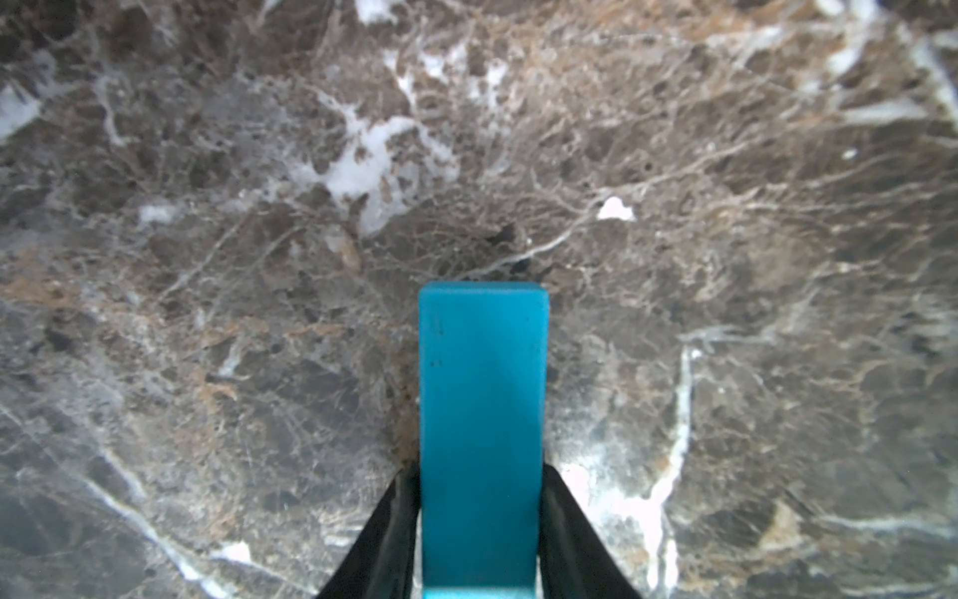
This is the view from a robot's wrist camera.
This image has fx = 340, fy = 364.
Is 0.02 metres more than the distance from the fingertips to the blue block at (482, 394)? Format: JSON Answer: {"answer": false}
